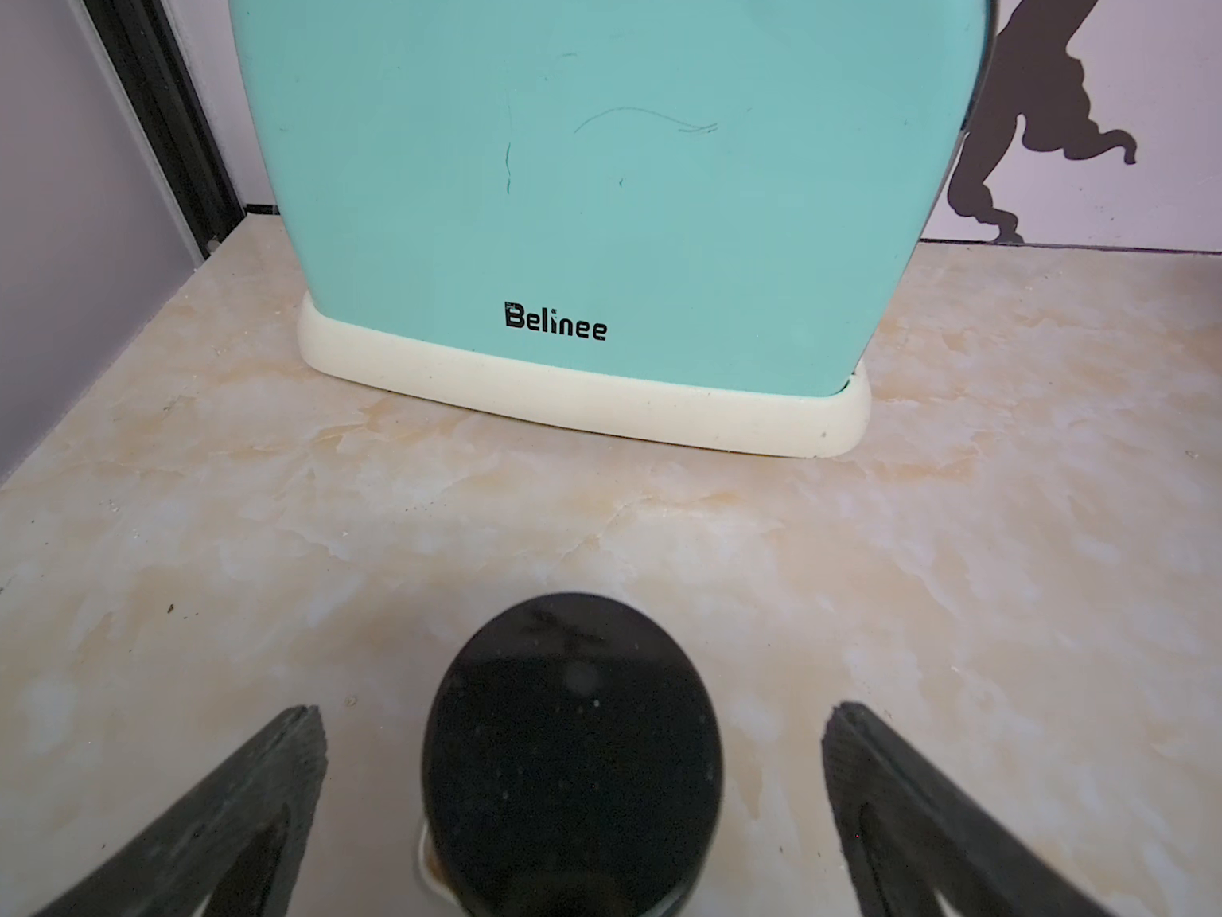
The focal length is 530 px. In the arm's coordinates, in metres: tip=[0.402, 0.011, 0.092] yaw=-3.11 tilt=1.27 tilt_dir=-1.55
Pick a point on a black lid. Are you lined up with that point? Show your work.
Black lid: pixel (570, 735)
Going straight down, the gripper lands at: (568, 737)
Offset right in the picture ≈ 0.000 m
Offset up in the picture ≈ -0.008 m
Picture right, in the arm's axes = (cos(yaw), sin(yaw)) = (cos(-3.11), sin(-3.11)) = (-1.000, -0.032)
Picture up, in the arm's axes = (-sin(yaw), cos(yaw)) = (0.032, -1.000)
Move = offset right × picture right + offset up × picture up = 0.000 × (-1.000, -0.032) + (-0.008) × (0.032, -1.000) = (0.000, 0.008) m
New position = tip + move = (0.402, 0.011) + (0.000, 0.008) = (0.402, 0.019) m
Length of the move = √(0.000² + 0.008²) = 0.008 m
Lined up (within 0.02 m)? 0.008 < 0.02, so yes
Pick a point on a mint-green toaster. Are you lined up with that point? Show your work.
Mint-green toaster: pixel (606, 185)
Going straight down, the gripper lands at: (568, 737)
Offset right in the picture ≈ 0.013 m
Offset up in the picture ≈ 0.145 m
Picture right, in the arm's axes = (cos(yaw), sin(yaw)) = (cos(-3.11), sin(-3.11)) = (-1.000, -0.032)
Picture up, in the arm's axes = (-sin(yaw), cos(yaw)) = (0.032, -1.000)
Move = offset right × picture right + offset up × picture up = 0.013 × (-1.000, -0.032) + 0.145 × (0.032, -1.000) = (-0.008, -0.145) m
New position = tip + move = (0.402, 0.011) + (-0.008, -0.145) = (0.394, -0.134) m
Length of the move = √((-0.008)² + (-0.145)²) = 0.145 m
Lined up (within 0.02 m)? 0.145 ≥ 0.02, so no
